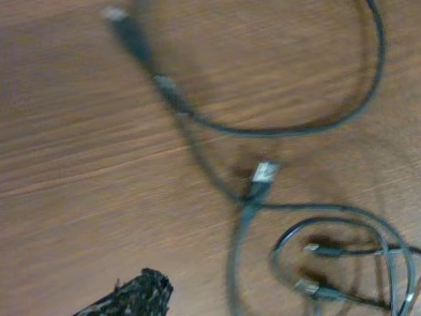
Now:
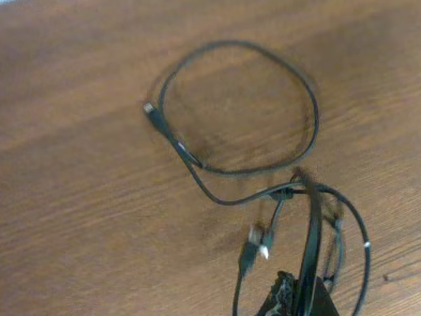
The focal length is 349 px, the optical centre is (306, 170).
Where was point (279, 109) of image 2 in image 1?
[322, 36]
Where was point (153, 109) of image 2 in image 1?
[124, 17]
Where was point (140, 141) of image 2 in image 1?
[102, 69]
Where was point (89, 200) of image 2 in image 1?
[21, 155]
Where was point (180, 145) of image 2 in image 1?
[164, 79]
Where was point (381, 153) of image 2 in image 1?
out of view
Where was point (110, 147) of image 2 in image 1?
[54, 73]
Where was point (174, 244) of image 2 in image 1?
[150, 230]
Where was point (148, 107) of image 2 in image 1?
[115, 13]
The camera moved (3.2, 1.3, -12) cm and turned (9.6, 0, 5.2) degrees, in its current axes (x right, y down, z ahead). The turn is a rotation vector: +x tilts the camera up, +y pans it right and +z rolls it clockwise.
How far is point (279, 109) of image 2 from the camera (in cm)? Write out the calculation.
Same point in image 1: (322, 36)
Lens distortion: small
Corrected for the turn = (322, 36) rotated by (-9.6, 0, -5.2) degrees = (312, 99)
Disparity in x = 312 - 279 = 33 px
Pixels from centre = 312 - 306 = 6 px
Depth = (focal length * move right - pixels from centre * move ahead) / disparity = (349 * 3.2 - 6 * (-12)) / 33 = (1116.8 - (-72)) / 33 = 1188.8 / 33 = 36.0 cm
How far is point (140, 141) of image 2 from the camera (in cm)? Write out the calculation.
Same point in image 1: (102, 69)
Lens distortion: small
Corrected for the turn = (102, 69) rotated by (-9.6, 0, -5.2) degrees = (102, 148)
Disparity in x = 102 - 140 = -38 px
Pixels from centre = 102 - 306 = -204 px
Depth = (focal length * move right - pixels from centre * move ahead) / disparity = (349 * 3.2 - (-204) * (-12)) / (-38) = (1116.8 - 2448) / (-38) = -1331.2 / (-38) = 35.0 cm
